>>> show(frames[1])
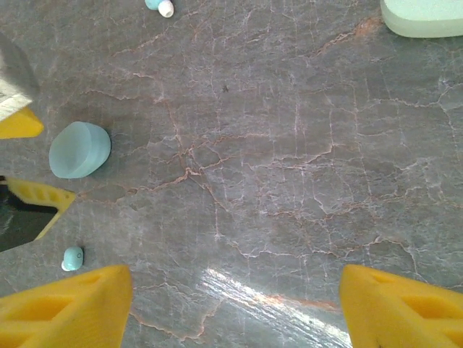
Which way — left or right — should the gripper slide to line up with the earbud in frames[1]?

Left

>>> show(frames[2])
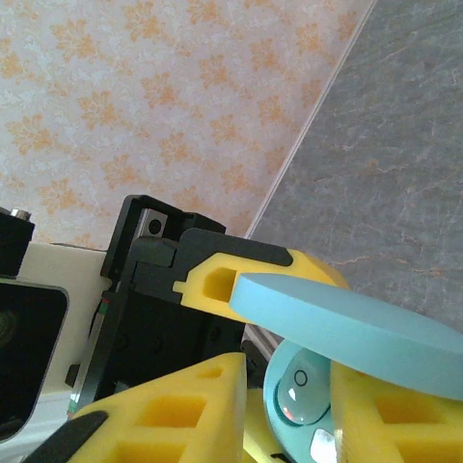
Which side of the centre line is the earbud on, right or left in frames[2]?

Right

